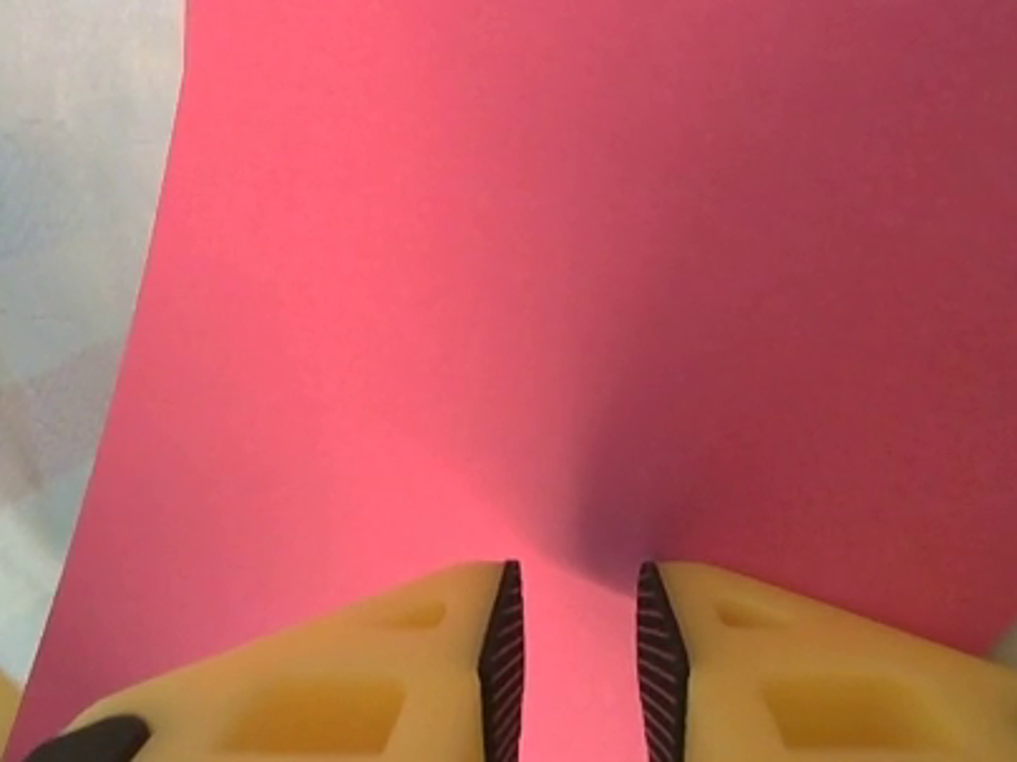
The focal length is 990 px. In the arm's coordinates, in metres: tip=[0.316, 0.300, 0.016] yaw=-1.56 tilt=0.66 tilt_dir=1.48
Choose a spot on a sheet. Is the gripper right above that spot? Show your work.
Sheet: pixel (733, 84)
Spot straight below the gripper: (612, 581)
Error right in the picture ≈ 0.012 m
Error up in the picture ≈ 0.051 m
Picture right, in the arm's axes = (cos(yaw), sin(yaw)) = (cos(-1.56), sin(-1.56)) = (0.011, -1.000)
Picture up, in the arm's axes = (-sin(yaw), cos(yaw)) = (1.000, 0.011)
Move = error right · picture right + error up · picture up = 0.012 · (0.011, -1.000) + 0.051 · (1.000, 0.011) = (0.051, -0.011) m
Goal = tip + move = (0.316, 0.300) + (0.051, -0.011) = (0.367, 0.289) m
Distance to move = √(0.051² + (-0.011)²) = 0.052 m
Lined up (within 0.02 m)? 0.052 ≥ 0.02, so no
